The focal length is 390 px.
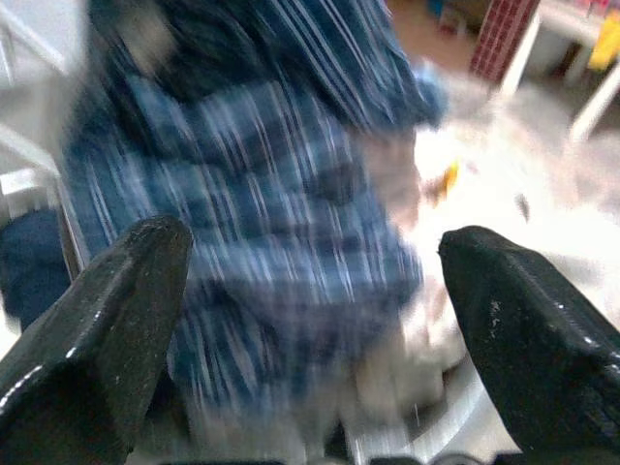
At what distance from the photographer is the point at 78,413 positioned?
59 millimetres

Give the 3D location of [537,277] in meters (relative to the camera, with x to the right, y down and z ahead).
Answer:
(0.040, 0.009, 0.069)

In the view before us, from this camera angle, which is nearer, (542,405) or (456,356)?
(542,405)

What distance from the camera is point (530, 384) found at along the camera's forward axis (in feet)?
0.220

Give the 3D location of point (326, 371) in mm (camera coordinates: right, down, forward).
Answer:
(10, 85, 232)

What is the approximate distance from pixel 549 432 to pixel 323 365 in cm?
17.2

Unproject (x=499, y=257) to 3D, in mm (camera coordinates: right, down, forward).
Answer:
(37, 6, 77)

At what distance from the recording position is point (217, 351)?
206 mm

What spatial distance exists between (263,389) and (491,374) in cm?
16.5

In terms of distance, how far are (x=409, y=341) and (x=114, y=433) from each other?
0.213 metres

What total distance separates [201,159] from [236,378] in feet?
0.396

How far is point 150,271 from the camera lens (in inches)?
2.96

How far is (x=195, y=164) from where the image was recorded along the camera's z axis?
16.3 cm

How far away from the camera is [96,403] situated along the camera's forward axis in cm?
6.1

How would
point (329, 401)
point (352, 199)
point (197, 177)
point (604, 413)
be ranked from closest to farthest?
point (604, 413) → point (197, 177) → point (352, 199) → point (329, 401)

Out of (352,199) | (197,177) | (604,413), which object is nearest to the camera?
(604,413)

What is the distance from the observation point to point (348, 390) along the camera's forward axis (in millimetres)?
257

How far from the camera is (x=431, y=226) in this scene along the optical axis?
0.298 m

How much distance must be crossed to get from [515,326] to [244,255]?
0.441 ft

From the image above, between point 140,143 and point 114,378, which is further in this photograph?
point 140,143

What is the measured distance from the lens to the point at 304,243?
0.192 metres

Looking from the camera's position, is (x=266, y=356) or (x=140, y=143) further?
(x=266, y=356)
